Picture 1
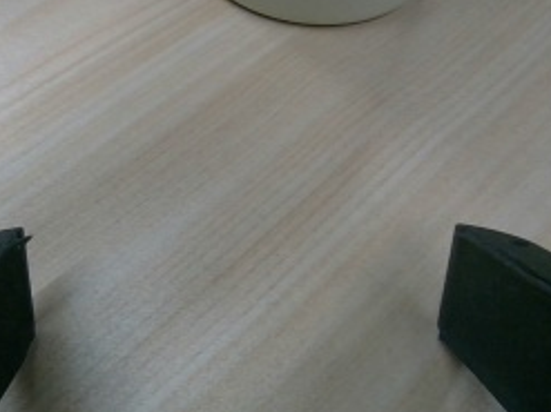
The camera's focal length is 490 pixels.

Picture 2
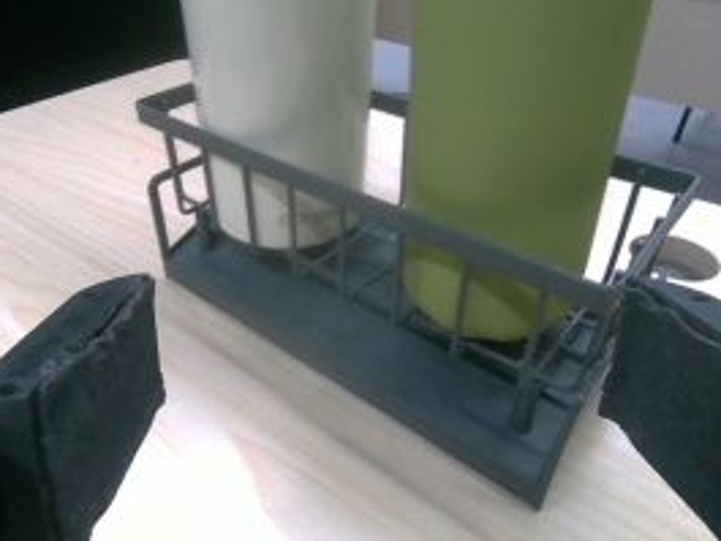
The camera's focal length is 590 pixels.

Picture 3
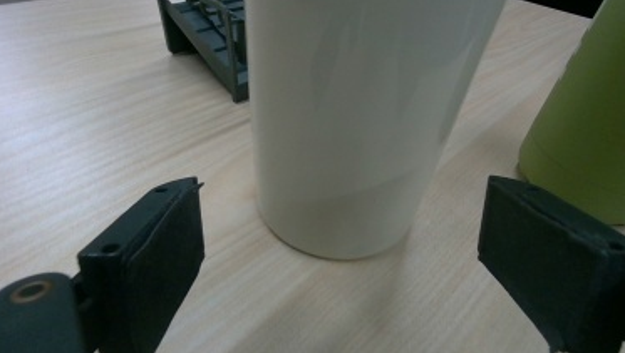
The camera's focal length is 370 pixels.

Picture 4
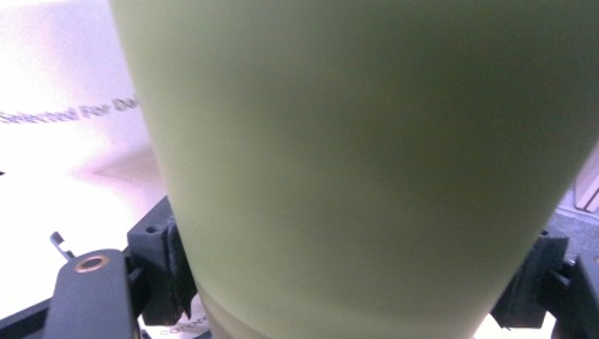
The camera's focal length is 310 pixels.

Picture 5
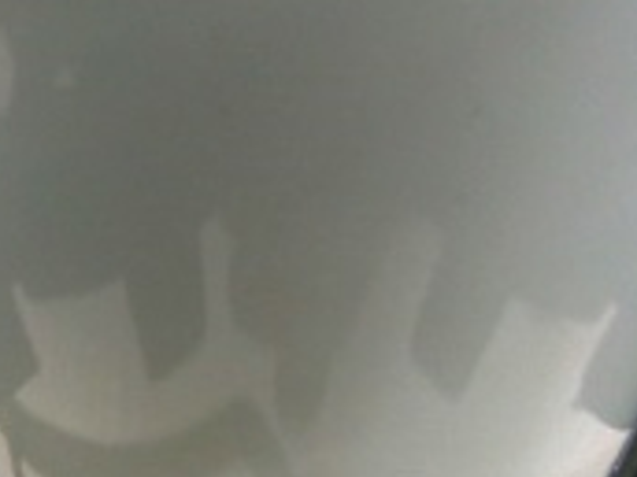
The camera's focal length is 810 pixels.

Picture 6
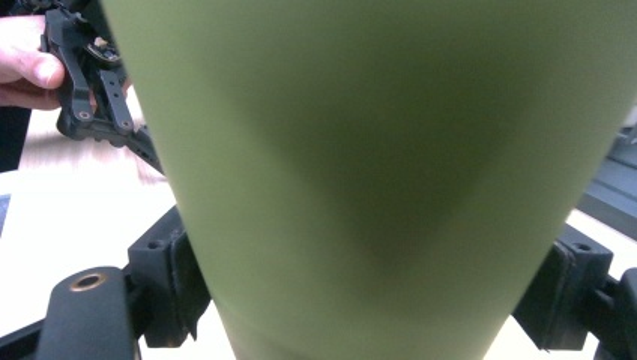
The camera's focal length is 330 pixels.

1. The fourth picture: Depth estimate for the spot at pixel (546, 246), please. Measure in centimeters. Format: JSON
{"value_cm": 7}
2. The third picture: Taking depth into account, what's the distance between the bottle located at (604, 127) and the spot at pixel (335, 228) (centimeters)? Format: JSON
{"value_cm": 12}
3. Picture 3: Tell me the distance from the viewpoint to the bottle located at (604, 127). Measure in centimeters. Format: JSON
{"value_cm": 15}
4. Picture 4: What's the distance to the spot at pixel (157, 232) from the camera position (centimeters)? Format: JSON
{"value_cm": 7}
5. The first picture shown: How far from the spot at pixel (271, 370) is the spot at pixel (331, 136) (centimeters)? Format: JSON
{"value_cm": 6}
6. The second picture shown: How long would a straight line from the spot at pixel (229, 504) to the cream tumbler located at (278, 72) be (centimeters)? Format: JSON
{"value_cm": 17}
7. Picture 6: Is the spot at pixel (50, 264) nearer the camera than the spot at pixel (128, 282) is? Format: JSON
{"value": false}
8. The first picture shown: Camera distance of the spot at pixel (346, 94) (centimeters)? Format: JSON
{"value_cm": 14}
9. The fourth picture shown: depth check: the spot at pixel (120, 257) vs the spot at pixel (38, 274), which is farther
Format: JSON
{"value": "spot at pixel (38, 274)"}
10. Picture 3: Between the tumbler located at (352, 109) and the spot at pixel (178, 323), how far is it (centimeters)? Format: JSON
{"value_cm": 10}
